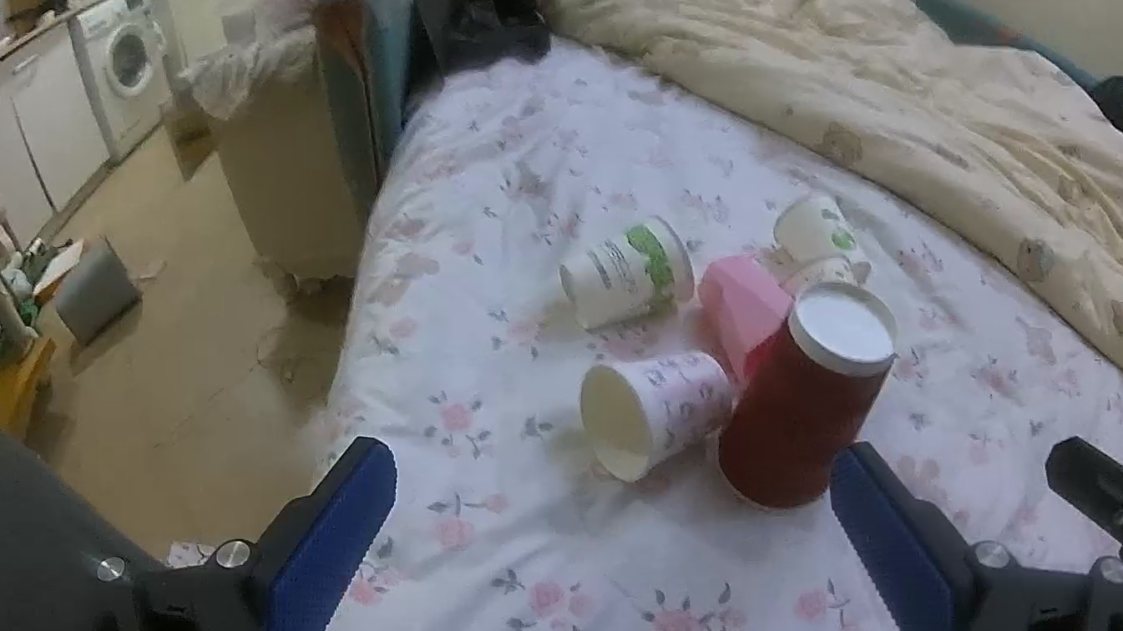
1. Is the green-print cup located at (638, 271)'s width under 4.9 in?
Yes.
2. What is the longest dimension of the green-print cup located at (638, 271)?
I'd put the green-print cup located at (638, 271) at 3.5 in.
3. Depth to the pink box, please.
Roughly 13.7 in.
